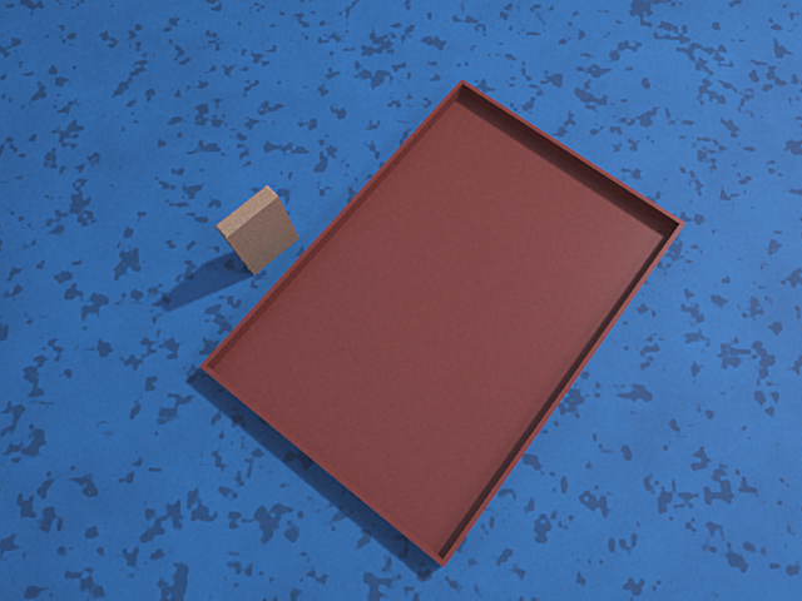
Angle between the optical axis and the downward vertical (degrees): 19
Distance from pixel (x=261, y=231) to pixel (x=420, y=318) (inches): 4
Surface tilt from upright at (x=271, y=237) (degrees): 0
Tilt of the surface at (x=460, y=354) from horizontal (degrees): 0
